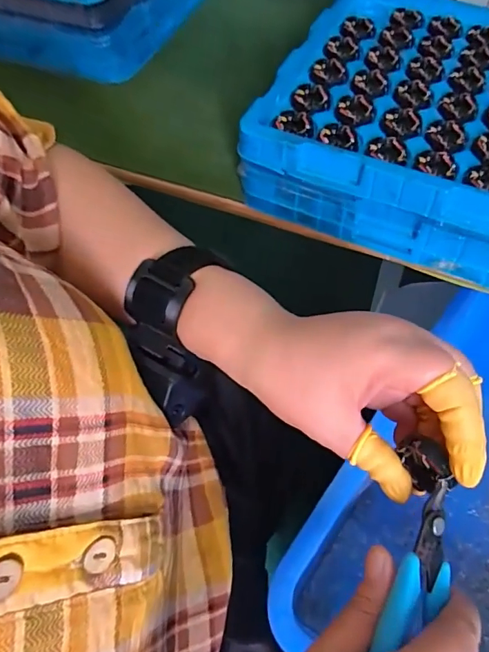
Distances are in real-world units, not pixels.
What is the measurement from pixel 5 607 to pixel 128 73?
525mm

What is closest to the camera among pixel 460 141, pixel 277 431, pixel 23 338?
pixel 23 338

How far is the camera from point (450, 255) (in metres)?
0.34

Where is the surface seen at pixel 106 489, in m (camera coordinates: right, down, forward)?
(-0.052, 0.066, 0.200)

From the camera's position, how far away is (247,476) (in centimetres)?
40.4

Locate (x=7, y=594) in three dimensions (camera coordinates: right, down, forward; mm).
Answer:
(-71, 85, 161)

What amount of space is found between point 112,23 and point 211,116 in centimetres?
12.3

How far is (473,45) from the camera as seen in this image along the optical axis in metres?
0.41

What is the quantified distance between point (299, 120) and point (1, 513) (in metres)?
0.32

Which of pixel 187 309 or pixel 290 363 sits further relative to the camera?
pixel 187 309

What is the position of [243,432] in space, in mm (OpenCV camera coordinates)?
(5, 95, 416)

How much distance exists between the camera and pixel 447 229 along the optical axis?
0.32 m

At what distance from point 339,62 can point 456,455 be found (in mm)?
360

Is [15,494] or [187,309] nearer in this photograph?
[15,494]

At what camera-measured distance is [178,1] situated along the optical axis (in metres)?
0.58

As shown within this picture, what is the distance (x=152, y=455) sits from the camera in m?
0.23

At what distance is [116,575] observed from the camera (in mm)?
191

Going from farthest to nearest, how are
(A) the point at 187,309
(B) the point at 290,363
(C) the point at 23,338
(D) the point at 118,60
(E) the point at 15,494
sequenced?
(D) the point at 118,60 > (A) the point at 187,309 > (B) the point at 290,363 > (C) the point at 23,338 > (E) the point at 15,494

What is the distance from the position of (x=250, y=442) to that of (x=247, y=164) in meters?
0.23

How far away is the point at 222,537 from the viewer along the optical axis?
0.30m

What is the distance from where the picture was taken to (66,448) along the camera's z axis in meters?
0.19

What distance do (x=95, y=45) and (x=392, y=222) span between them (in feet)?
1.15

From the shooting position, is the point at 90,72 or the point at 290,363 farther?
the point at 90,72
